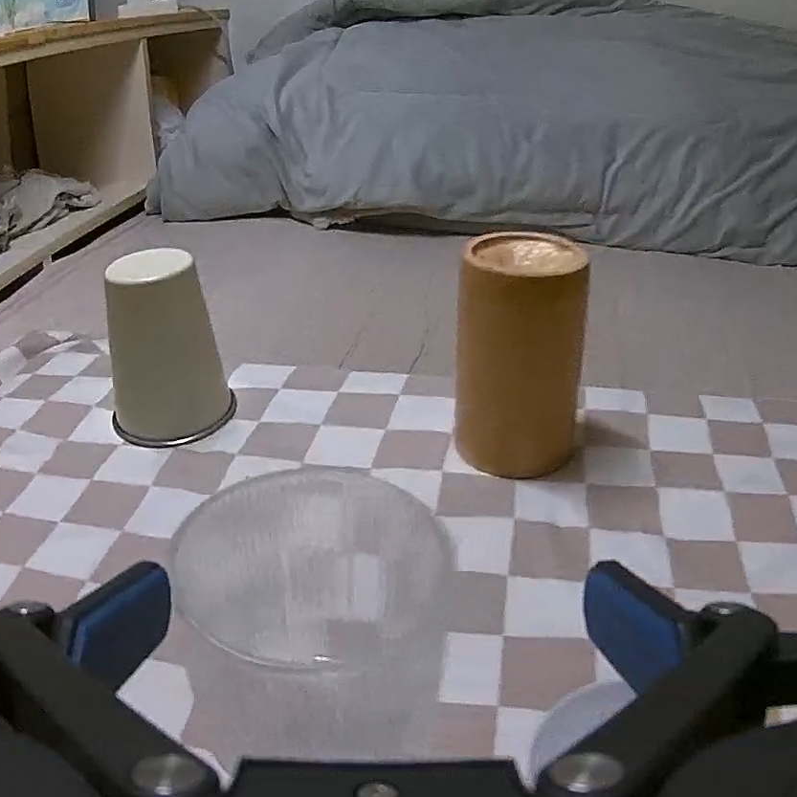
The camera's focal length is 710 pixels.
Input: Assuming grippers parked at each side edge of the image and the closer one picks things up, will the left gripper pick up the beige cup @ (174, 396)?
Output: Yes
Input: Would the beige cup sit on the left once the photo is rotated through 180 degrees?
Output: No
